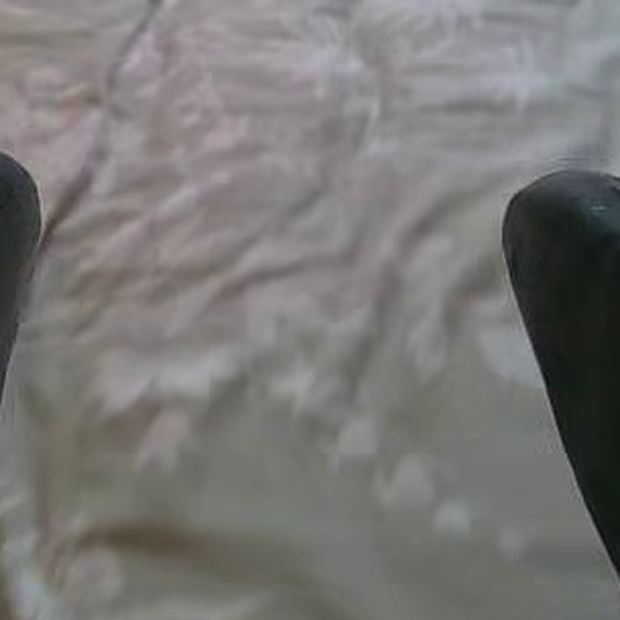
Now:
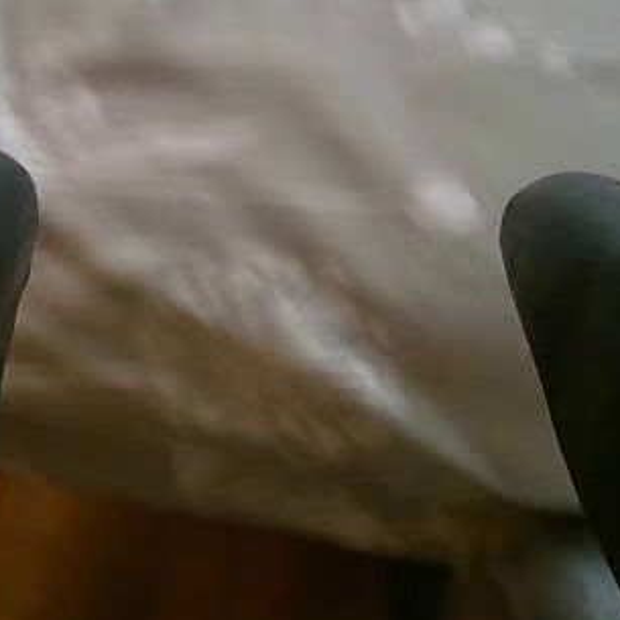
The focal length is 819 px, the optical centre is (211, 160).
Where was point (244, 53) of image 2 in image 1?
[246, 522]
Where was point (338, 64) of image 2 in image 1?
[326, 535]
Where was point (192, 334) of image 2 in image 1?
out of view
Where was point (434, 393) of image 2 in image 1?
out of view
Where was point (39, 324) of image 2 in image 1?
out of view
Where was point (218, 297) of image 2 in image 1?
out of view
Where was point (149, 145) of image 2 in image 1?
[163, 613]
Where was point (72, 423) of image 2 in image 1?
out of view
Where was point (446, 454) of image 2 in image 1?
out of view
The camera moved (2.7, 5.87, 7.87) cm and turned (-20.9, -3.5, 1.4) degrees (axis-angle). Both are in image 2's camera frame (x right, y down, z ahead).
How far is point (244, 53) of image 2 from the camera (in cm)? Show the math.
Match in image 1: (246, 522)
Lens distortion: small
With the camera's turn undone = (246, 522) rotated by (20.9, 3.5, -1.4) degrees = (296, 201)
Parallax in y = 201 - 53 = 148 px
Pixels from centre = 201 - 160 = 41 px
Depth = (focal length * move down - pixels from centre * move ahead) / parallax = (819 * 5.87 - 41 * 7.87) / 148 = (4807.53 - 322.67) / 148 = 4484.86 / 148 = 30.3 cm
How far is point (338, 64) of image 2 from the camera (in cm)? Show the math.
Match in image 1: (326, 535)
Lens distortion: small
With the camera's turn undone = (326, 535) rotated by (20.9, 3.5, -1.4) degrees = (370, 212)
Parallax in y = 212 - 64 = 148 px
Pixels from centre = 212 - 160 = 52 px
Depth = (focal length * move down - pixels from centre * move ahead) / parallax = (819 * 5.87 - 52 * 7.87) / 148 = (4807.53 - 409.24) / 148 = 4398.29 / 148 = 29.7 cm
